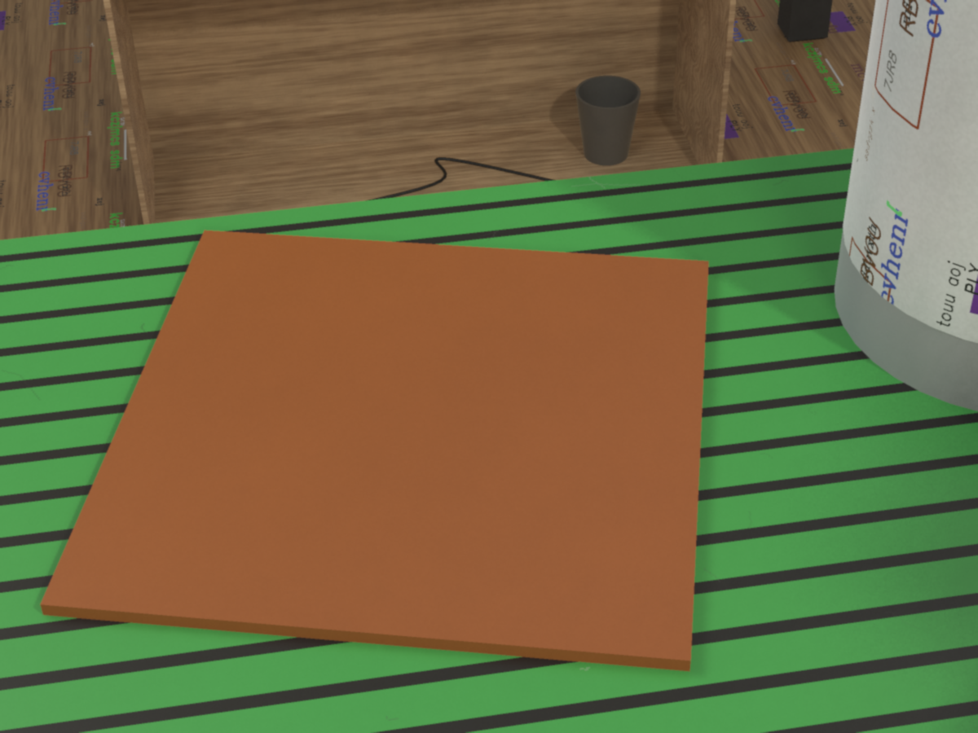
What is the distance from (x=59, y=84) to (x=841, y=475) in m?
1.90

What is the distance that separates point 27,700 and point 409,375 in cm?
9.1

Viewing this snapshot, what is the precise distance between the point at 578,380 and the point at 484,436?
0.02 meters

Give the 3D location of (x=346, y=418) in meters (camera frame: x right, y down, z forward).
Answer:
(-0.025, 0.009, 0.300)

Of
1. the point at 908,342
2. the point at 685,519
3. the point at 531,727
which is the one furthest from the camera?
the point at 908,342

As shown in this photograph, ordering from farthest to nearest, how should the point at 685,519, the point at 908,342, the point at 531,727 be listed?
the point at 908,342 → the point at 685,519 → the point at 531,727

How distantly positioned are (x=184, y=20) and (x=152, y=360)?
156.5 cm

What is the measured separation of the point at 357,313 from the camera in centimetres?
32.3

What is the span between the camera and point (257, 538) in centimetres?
27.7

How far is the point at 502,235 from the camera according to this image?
0.35 metres

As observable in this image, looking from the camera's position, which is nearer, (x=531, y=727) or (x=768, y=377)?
(x=531, y=727)

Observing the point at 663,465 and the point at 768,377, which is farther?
the point at 768,377

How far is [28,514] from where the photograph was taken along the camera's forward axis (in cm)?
28.6

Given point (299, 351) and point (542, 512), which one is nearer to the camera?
point (542, 512)

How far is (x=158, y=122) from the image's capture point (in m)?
1.88

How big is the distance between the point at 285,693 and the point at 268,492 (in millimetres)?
42

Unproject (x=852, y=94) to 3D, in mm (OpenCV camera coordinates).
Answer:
(433, -324, 2010)

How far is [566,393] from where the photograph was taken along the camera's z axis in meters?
0.30

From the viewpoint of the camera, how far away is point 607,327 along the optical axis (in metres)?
0.32

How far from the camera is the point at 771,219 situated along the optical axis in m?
0.35

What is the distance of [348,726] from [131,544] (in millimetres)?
52

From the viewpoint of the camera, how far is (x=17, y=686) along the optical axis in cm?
25.7

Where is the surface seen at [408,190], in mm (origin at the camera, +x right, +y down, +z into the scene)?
(-88, -194, 1853)
